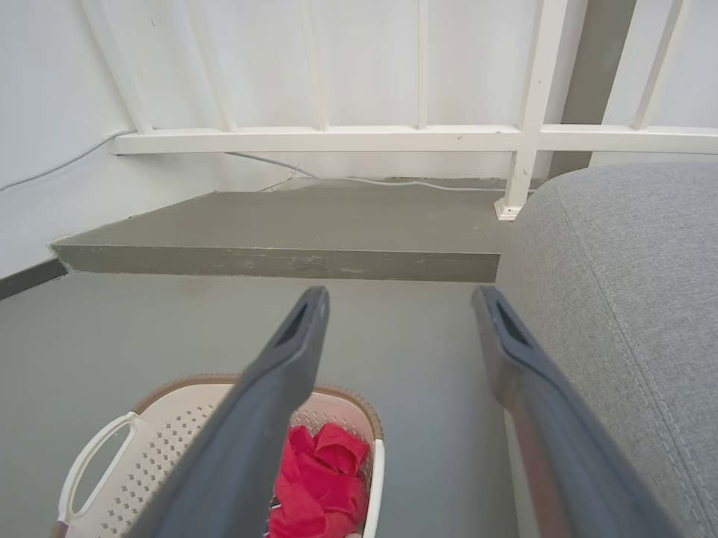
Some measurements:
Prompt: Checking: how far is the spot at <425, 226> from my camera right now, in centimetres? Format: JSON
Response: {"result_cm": 77.4}

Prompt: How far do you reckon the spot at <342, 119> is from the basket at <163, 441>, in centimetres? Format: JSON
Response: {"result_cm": 80.7}

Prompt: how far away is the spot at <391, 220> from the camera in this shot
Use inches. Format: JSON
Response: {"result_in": 31.7}

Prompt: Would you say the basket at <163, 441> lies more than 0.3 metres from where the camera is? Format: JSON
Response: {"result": true}

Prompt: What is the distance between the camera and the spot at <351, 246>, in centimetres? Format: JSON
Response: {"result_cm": 74.1}

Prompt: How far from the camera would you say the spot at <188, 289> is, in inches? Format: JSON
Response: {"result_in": 31.6}

